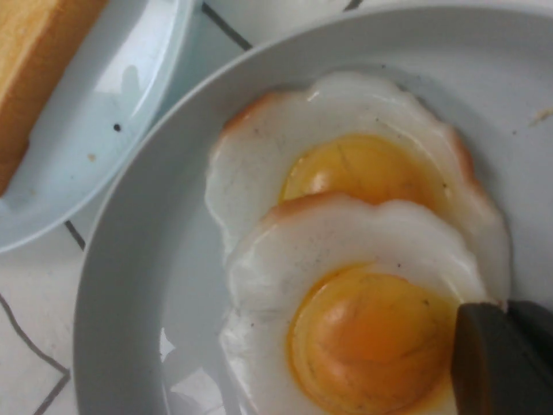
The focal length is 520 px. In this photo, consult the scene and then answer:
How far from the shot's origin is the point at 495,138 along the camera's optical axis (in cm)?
12.5

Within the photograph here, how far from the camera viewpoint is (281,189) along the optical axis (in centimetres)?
13.3

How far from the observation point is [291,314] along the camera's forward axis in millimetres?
124

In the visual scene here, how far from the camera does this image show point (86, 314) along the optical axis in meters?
0.151

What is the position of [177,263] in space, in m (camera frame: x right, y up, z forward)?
(-0.029, -0.017, 0.156)

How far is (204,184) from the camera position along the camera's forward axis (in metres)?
0.147

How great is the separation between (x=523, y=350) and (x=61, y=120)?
14.3 cm

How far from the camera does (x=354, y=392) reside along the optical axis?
11.6cm

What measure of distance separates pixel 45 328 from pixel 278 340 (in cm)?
9.4

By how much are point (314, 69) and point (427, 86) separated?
28 millimetres

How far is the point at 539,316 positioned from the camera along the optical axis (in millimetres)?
98

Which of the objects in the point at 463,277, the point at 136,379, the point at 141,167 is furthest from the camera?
the point at 136,379

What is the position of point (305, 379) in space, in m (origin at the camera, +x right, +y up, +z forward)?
(0.007, -0.041, 0.123)

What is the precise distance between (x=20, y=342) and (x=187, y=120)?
10.5 centimetres

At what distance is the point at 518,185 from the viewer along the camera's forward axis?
0.411 feet

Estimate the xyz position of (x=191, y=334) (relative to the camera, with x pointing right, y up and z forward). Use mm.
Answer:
(-26, -38, 158)

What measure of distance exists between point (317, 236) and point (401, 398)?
0.041 m

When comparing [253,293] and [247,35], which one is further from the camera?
[247,35]

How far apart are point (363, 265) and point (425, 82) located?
4.7 centimetres

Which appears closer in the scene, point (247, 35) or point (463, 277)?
point (463, 277)

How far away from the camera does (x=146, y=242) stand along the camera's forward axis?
152mm

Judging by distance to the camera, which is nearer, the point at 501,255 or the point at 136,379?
the point at 501,255

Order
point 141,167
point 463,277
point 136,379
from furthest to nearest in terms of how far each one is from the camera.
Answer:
point 136,379
point 141,167
point 463,277
